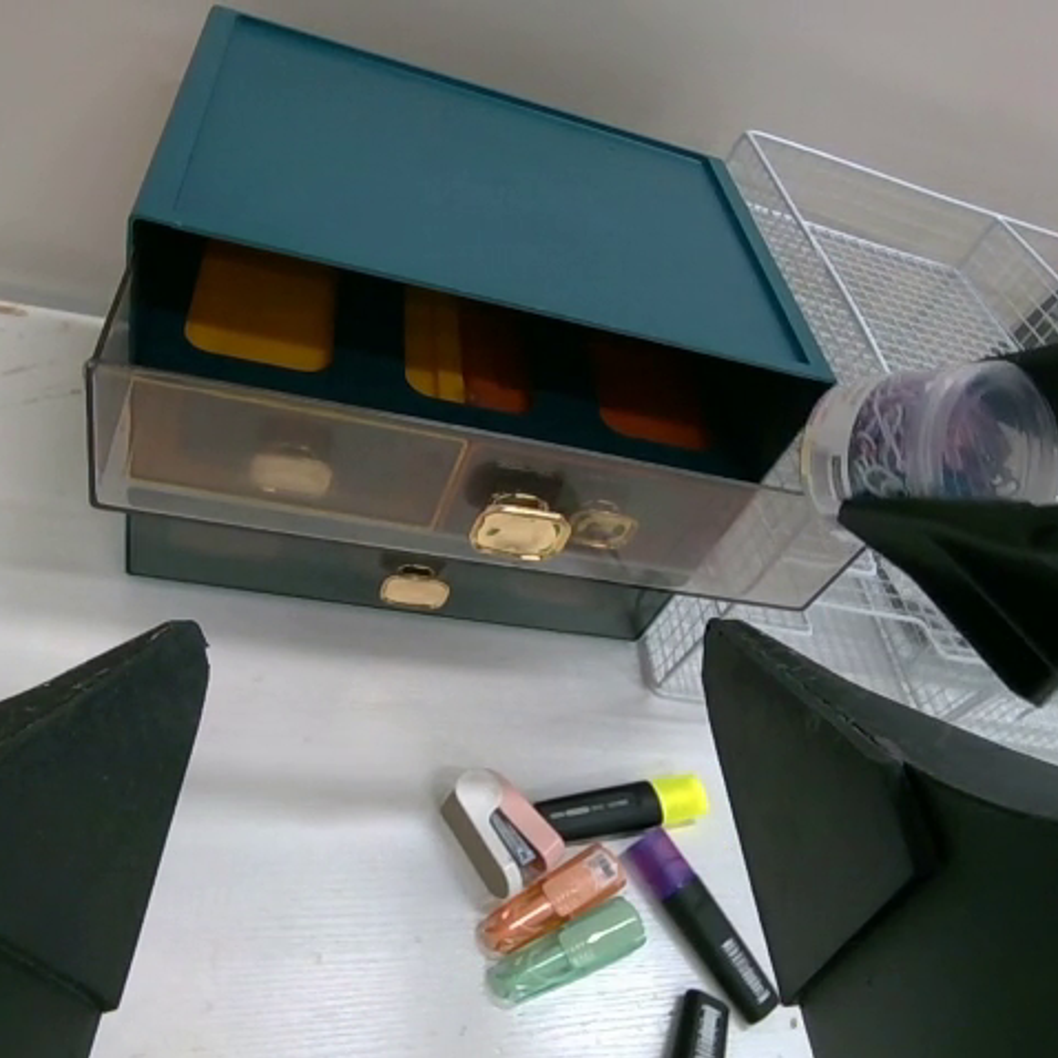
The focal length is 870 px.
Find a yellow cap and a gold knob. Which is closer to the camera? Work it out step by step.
Yellow cap: pixel (680, 791), depth ~ 50.0 cm
Gold knob: pixel (516, 525), depth ~ 33.7 cm
Comparison: 33.7 < 50.0
Closer: gold knob
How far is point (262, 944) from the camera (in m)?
0.395
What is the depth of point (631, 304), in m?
0.406
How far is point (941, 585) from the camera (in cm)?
25.7
